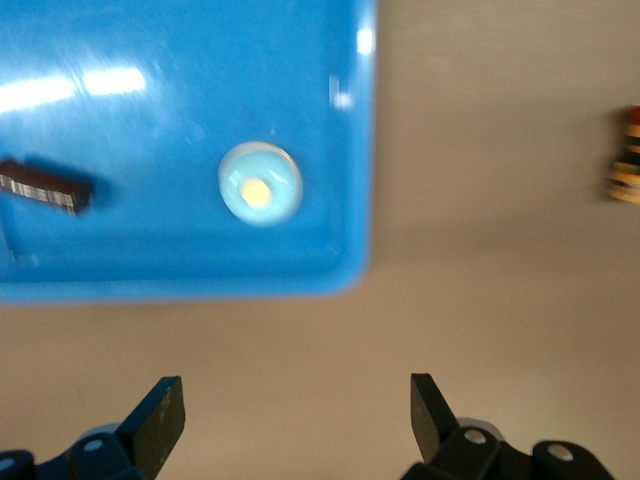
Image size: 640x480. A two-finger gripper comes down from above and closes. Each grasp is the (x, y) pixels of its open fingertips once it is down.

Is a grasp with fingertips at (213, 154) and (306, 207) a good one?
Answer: Yes

